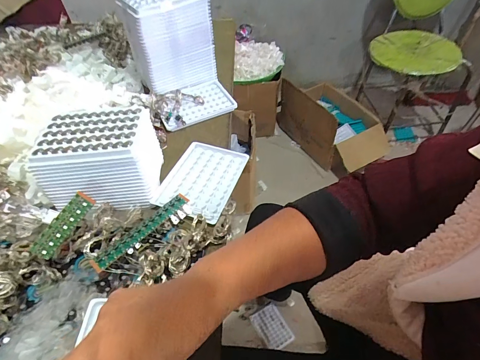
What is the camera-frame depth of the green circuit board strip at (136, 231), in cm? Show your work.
Edge pixels: (93, 267), (187, 198)
Actual size parallel to the image plane ≈ 13.8 cm
Apparent size = √((187 − 93)² + (267 − 198)²) = 117 px
Focal length ≈ 290 px
Depth = focal length × actual size / apparent size = 290 × 13.8 / 117 = 34.2 cm
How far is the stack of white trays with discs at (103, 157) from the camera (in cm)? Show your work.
Edge pixels: (28, 158), (162, 158)
Actual size parallel to the image plane ≈ 17.6 cm
Apparent size = 162 − 28 = 134 px
Depth = focal length × actual size / apparent size = 290 × 17.6 / 134 = 38.1 cm
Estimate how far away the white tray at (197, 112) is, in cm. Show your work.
Edge pixels: (162, 120), (232, 96)
Actual size parallel to the image plane ≈ 13.4 cm
Apparent size = √((232 − 162)² + (120 − 96)²) = 74 px
Depth = focal length × actual size / apparent size = 290 × 13.4 / 74 = 52.5 cm
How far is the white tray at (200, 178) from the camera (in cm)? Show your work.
Edge pixels: (223, 148), (189, 216)
Actual size parallel to the image plane ≈ 10.7 cm
Apparent size = √((223 − 189)² + (216 − 148)²) = 76 px
Depth = focal length × actual size / apparent size = 290 × 10.7 / 76 = 40.8 cm
